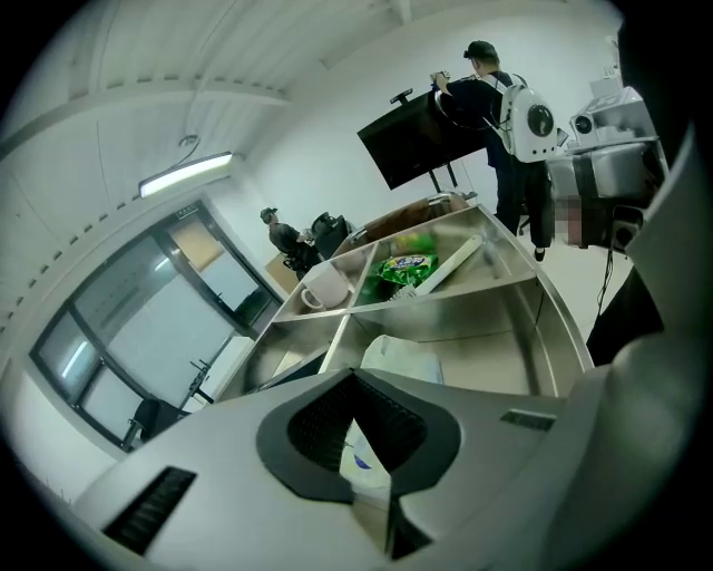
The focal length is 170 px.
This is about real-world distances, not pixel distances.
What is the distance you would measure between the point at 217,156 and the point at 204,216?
1.207 metres

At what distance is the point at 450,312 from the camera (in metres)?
0.173

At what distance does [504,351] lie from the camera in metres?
0.147

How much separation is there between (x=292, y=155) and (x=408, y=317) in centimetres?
312.4

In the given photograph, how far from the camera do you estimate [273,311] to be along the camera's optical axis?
3046mm

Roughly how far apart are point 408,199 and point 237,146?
3030 mm

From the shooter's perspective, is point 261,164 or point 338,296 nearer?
point 338,296

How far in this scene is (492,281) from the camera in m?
0.142

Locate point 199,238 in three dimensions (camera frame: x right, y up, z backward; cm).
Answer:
(-258.4, 74.1, -218.3)

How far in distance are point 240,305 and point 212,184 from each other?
2170 millimetres

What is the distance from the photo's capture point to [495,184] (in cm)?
173.0

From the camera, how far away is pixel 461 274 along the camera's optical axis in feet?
0.912

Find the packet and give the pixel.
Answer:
[403,359]

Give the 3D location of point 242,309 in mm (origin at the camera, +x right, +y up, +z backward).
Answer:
(-1956, -475, -2605)

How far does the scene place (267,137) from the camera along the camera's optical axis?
2.115 meters

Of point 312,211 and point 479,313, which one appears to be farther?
point 312,211

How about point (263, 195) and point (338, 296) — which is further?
point (263, 195)

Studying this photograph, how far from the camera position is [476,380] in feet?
0.476
